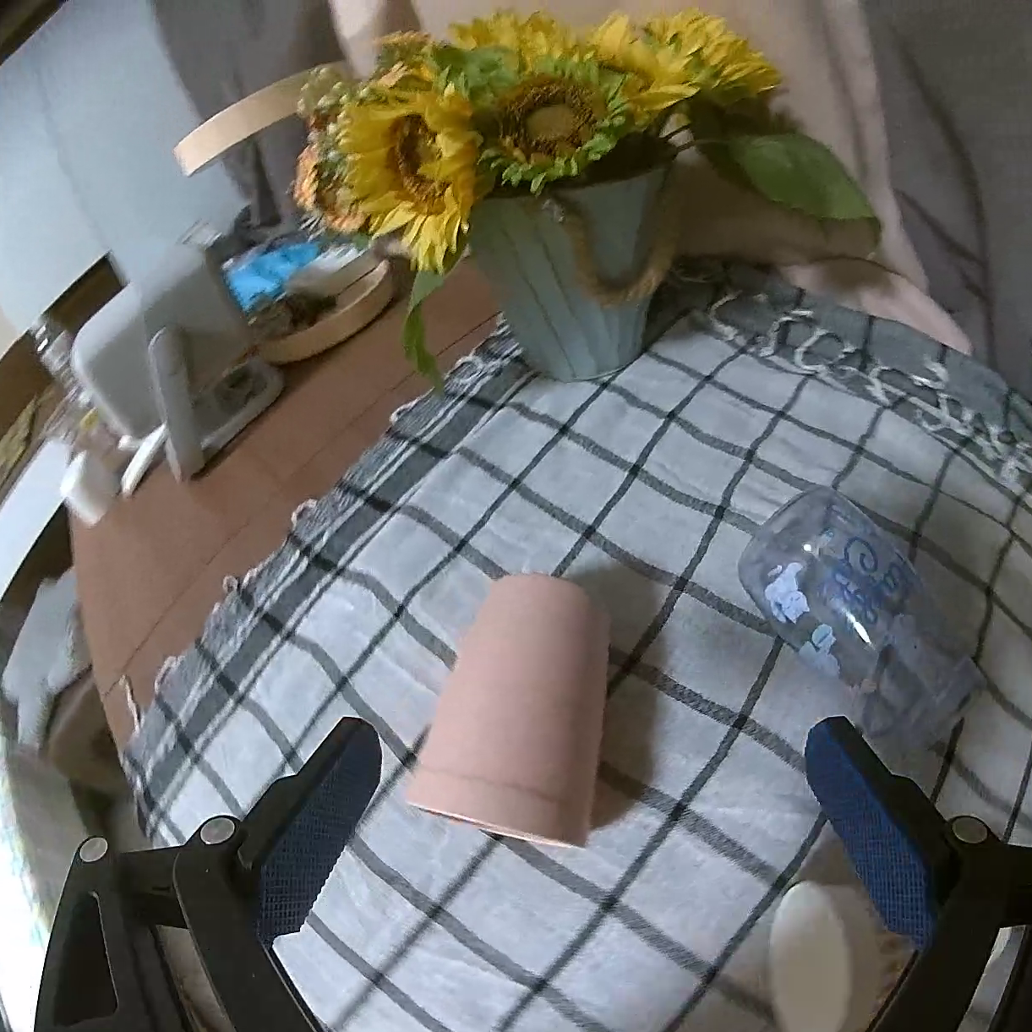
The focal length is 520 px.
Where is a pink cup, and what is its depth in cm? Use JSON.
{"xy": [511, 749], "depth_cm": 17.3}
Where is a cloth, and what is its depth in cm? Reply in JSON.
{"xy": [460, 959], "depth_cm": 18.6}
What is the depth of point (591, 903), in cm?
19.8
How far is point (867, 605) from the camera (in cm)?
18.8
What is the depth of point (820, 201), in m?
0.221
